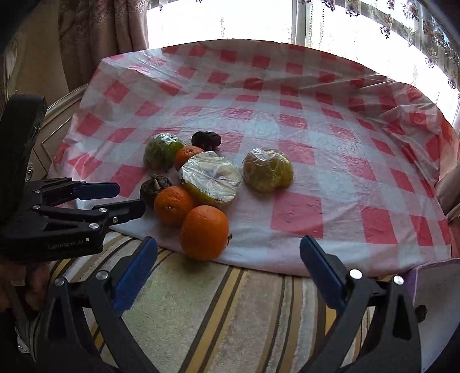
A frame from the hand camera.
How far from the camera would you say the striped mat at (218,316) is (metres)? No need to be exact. approximately 0.10 m
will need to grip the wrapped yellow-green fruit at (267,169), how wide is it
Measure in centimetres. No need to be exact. approximately 6 cm
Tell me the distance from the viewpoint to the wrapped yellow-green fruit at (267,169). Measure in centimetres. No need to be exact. approximately 19 cm
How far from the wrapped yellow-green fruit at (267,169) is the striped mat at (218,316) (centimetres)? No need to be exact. approximately 15 cm
